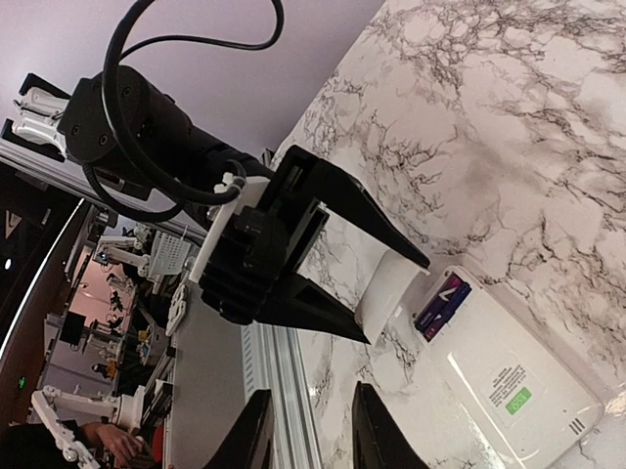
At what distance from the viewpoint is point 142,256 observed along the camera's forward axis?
1334mm

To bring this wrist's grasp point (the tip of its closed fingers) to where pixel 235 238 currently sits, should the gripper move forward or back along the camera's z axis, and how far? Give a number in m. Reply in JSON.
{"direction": "forward", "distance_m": 0.022}

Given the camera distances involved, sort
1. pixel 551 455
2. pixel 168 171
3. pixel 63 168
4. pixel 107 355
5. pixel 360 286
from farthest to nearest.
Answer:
pixel 107 355, pixel 63 168, pixel 360 286, pixel 168 171, pixel 551 455

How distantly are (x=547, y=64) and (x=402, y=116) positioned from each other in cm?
17.1

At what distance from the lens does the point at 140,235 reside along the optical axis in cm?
125.7

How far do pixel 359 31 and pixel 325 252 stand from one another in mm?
493

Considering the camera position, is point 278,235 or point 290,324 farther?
point 290,324

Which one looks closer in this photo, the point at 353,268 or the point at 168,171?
the point at 168,171

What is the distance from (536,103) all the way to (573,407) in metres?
0.20

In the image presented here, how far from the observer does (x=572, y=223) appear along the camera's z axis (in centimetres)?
15.3

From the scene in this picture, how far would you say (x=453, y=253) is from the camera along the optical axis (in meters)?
0.23

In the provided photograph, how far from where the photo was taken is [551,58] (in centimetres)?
19.1

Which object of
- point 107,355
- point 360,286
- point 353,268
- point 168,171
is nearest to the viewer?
point 168,171

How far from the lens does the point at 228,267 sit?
4.40 inches

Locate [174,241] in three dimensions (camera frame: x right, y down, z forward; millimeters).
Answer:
(-436, 32, 1068)

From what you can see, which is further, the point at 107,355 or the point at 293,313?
the point at 107,355

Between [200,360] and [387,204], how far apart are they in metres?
0.49

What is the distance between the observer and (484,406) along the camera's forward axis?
0.14 meters

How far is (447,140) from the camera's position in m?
0.27

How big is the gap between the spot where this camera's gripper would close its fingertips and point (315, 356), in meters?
0.23

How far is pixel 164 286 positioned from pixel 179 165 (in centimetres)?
134.2

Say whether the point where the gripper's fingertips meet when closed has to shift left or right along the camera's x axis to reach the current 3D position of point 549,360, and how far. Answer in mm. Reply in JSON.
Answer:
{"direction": "right", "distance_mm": 116}

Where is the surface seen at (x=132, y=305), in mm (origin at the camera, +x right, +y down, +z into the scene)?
(-1857, 786, 3248)

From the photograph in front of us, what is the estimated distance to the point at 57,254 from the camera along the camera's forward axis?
414.7cm

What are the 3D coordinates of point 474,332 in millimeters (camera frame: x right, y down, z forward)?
(97, 57, 170)

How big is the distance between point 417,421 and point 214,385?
39.6 centimetres

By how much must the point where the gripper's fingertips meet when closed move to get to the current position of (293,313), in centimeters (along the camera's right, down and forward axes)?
(-0.9, -0.4, 10.0)
